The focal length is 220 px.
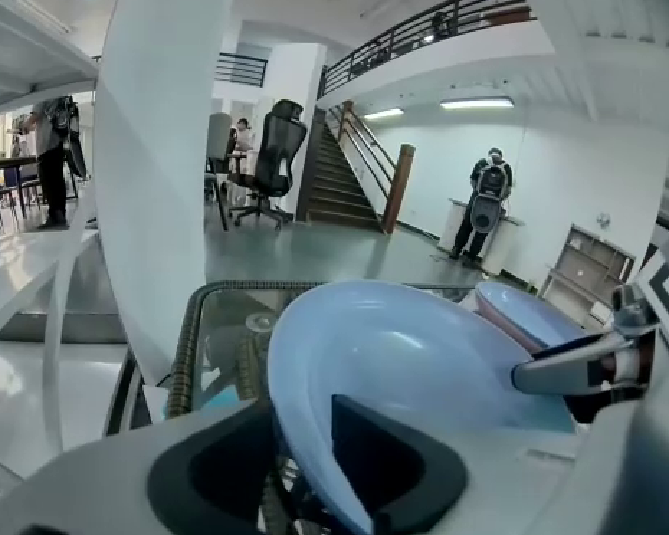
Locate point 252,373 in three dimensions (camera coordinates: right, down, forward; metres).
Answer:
(-0.059, 0.078, 0.140)

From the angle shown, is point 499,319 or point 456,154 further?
point 456,154

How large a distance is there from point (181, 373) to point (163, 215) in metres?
0.419

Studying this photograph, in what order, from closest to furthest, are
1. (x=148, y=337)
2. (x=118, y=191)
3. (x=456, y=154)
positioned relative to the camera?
(x=118, y=191), (x=148, y=337), (x=456, y=154)

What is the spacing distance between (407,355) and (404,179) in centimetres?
316.8

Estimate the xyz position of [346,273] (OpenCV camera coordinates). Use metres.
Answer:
(0.074, 0.040, 1.386)

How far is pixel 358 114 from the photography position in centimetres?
475.0

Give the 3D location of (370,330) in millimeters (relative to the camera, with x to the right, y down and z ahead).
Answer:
(29, 48, 164)

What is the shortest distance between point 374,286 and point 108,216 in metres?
0.504

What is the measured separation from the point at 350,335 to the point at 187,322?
0.135 metres

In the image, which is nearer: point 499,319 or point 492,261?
point 499,319

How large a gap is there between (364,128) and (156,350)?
169.33 inches

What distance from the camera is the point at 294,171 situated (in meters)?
2.263

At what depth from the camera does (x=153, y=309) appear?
0.425 metres

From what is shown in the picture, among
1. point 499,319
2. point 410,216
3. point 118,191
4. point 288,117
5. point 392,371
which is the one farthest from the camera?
point 410,216

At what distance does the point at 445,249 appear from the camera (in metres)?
3.173

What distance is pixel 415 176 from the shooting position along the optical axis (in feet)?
13.834

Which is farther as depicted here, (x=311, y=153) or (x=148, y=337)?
(x=311, y=153)

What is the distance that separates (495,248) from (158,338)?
326.9cm

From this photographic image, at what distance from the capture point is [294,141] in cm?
183.3

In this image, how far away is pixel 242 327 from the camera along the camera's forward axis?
179 millimetres

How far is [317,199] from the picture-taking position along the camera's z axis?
2873mm

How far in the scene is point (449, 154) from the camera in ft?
11.521
